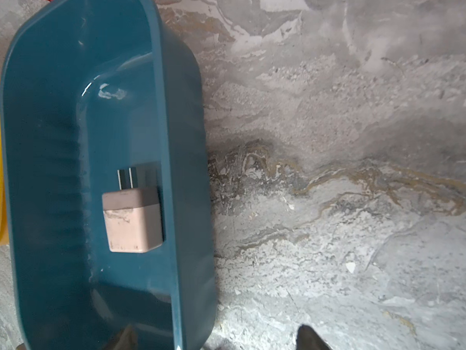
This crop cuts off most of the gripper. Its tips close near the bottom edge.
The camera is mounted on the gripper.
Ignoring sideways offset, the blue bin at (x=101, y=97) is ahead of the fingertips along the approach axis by 18.7 centimeters.
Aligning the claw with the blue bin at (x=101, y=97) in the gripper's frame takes 11.1 centimeters left and 5.7 centimeters up.
